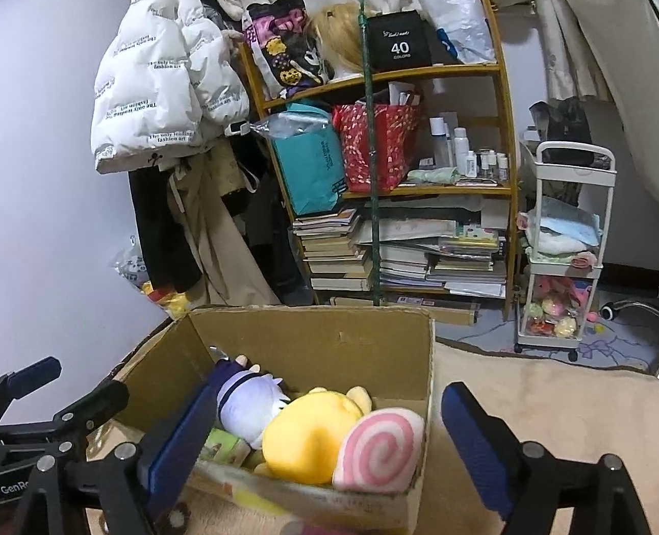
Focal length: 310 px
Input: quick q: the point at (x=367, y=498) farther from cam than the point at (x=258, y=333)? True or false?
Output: False
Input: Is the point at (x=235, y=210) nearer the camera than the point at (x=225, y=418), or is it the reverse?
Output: The point at (x=225, y=418)
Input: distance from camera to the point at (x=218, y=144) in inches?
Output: 37.4 inches
